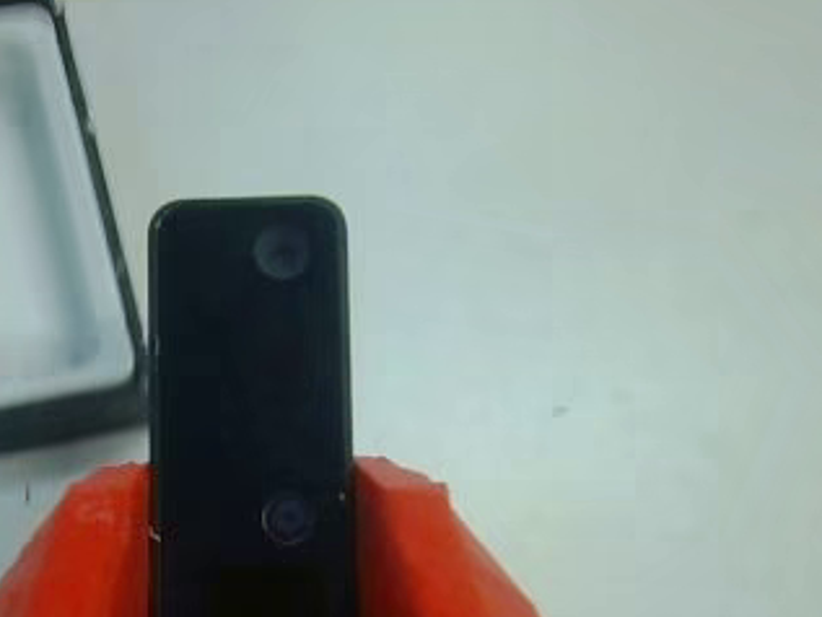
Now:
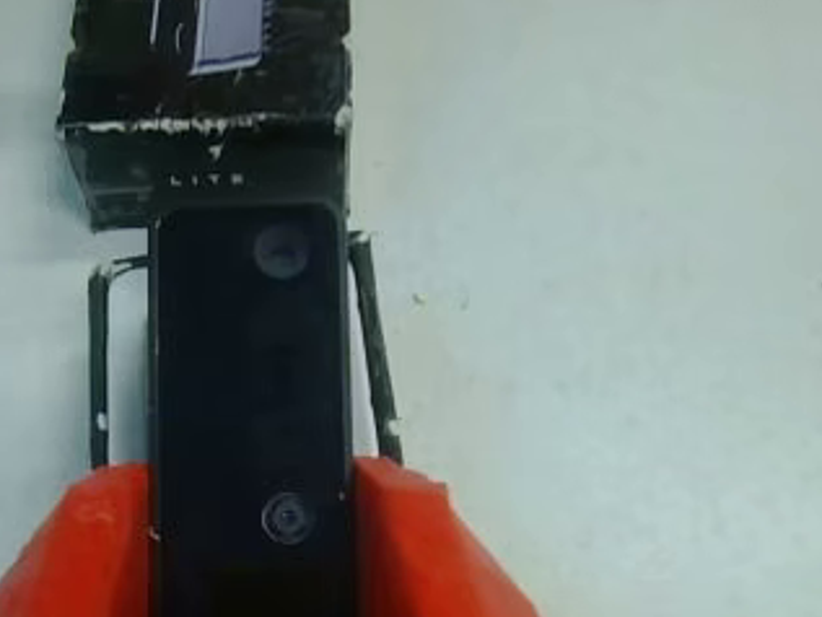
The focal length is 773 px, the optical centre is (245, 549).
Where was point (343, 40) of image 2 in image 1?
out of view
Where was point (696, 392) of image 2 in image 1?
[303, 131]
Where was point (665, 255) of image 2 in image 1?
[281, 45]
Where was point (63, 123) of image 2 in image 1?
out of view
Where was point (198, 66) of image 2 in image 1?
out of view
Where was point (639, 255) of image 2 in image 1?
[264, 46]
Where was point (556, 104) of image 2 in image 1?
out of view
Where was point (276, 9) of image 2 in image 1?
out of view
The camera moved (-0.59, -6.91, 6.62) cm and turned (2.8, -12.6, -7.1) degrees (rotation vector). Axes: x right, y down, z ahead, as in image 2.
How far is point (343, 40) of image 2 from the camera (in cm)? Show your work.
Same point in image 1: out of view, so can't triangulate
Depth ≈ 14.1 cm
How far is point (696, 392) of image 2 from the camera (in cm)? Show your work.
Same point in image 1: (303, 131)
Lens distortion: small
With the camera's turn undone = (303, 131) rotated by (-2.8, 12.6, 7.1) degrees = (527, 181)
Parallax in y = 181 - 392 = -211 px
Pixels from centre = 181 - 549 = -368 px
Depth = (focal length × move down - pixels from centre × move ahead) / parallax = (773 × (-6.91) - (-368) × 6.62) / (-211) = (-5341.43 - (-2436.16)) / (-211) = -2905.27 / (-211) = 13.8 cm
